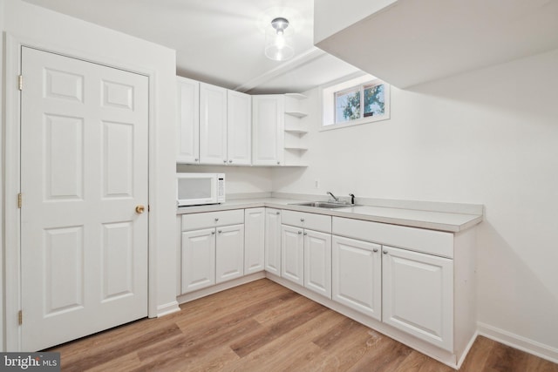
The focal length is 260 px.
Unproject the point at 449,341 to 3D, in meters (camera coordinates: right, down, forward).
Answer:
(1.06, 0.96, 1.58)

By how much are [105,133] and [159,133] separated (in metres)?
0.39

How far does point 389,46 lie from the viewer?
1539 mm

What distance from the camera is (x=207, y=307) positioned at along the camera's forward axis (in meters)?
2.36

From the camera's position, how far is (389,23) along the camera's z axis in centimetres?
131

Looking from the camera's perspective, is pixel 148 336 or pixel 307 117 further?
pixel 307 117

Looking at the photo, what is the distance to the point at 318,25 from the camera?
1.46m

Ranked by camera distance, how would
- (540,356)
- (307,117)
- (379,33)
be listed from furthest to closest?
(307,117)
(540,356)
(379,33)

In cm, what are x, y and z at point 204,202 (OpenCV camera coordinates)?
(-80, 18, 272)

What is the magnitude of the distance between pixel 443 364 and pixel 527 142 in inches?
62.7

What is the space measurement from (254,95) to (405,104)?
180 cm

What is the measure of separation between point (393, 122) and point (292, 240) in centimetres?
154

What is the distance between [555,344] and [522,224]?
2.57ft

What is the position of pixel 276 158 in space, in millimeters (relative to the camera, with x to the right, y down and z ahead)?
(-27, -350, 3195)

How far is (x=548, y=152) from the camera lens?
1.68m

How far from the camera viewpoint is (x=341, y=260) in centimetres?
219

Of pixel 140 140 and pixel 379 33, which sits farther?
pixel 140 140

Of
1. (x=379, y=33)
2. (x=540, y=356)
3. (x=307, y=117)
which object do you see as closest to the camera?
(x=379, y=33)

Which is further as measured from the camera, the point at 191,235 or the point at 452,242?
the point at 191,235

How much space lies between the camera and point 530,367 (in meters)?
1.60

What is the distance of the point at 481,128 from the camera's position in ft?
6.38

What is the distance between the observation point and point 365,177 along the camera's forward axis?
2699 millimetres

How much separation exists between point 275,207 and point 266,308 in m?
1.02
